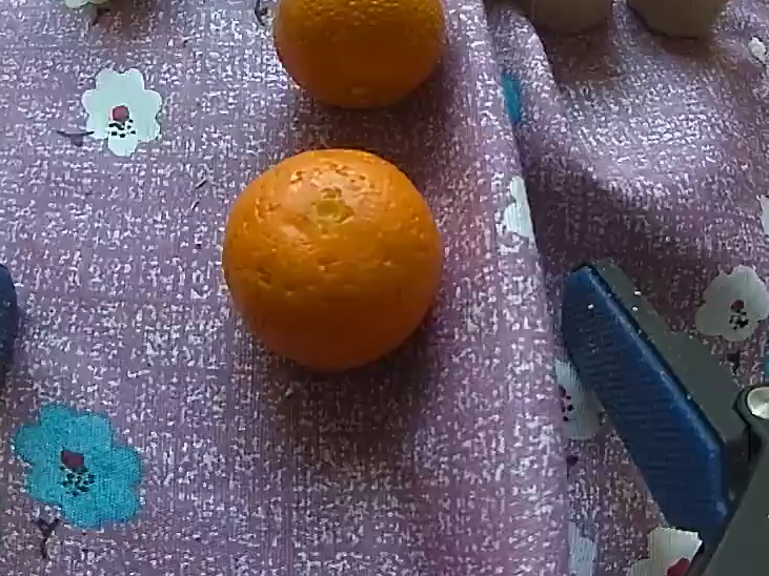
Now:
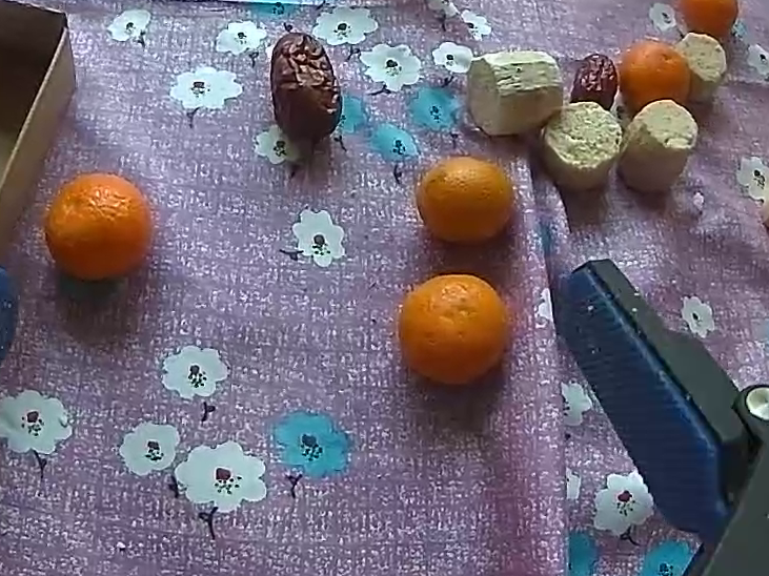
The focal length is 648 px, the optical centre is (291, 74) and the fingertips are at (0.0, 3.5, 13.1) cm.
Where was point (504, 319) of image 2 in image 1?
[433, 240]
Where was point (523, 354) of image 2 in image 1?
[476, 309]
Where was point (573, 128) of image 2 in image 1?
out of view
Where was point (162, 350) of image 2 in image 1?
out of view
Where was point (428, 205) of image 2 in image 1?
[289, 38]
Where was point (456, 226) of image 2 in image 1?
[337, 65]
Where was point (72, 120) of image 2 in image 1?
out of view
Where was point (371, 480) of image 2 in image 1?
[182, 543]
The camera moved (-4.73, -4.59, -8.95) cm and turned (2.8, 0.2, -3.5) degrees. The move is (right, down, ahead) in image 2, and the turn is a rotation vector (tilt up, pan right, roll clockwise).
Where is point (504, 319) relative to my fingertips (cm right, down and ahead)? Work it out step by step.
In image 1: (433, 240)
Lens distortion: too large to triangulate
Depth ≈ 18.0 cm
Right of the camera ≈ 6.5 cm
Down from the camera ≈ 7.5 cm
From the fingertips = (right, down, depth) − fingertips = (6.5, 7.5, 18.0) − (0.0, 3.5, 13.1) = (6.5, 4.0, 4.9) cm
If I closed now, would that point be between the fingertips? no
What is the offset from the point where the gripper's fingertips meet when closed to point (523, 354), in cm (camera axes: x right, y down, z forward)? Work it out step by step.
In image 1: (476, 309)
Lens distortion: too large to triangulate
Depth ≈ 18.3 cm
Right of the camera ≈ 7.4 cm
Down from the camera ≈ 8.9 cm
From the fingertips = (right, down, depth) − fingertips = (7.4, 8.9, 18.3) − (0.0, 3.5, 13.1) = (7.4, 5.4, 5.2) cm
If I closed now, would that point be between the fingertips? no
